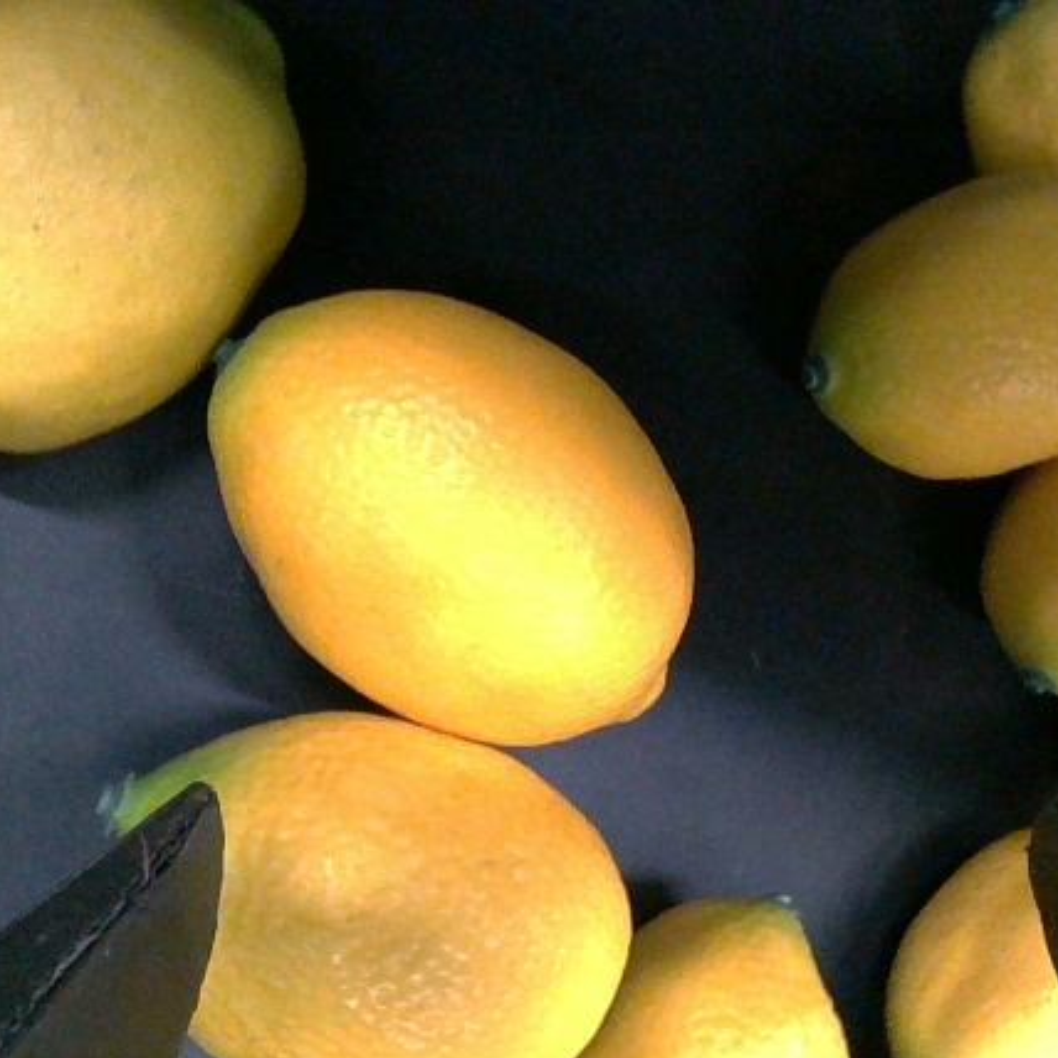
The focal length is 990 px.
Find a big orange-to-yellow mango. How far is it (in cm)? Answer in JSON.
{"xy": [448, 520], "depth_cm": 13.7}
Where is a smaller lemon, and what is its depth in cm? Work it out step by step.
Location: (1002, 325)
Edge pixels: (930, 199), (1057, 453)
Size in the image = √((1057 - 930)² + (453 - 199)²) = 284 px
True size ≈ 5.9 cm
Depth = focal length · true size / size in the image = 990 · 5.9 / 284 = 20.6 cm
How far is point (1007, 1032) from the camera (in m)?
0.209
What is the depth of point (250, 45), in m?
0.145
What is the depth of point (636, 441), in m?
0.157
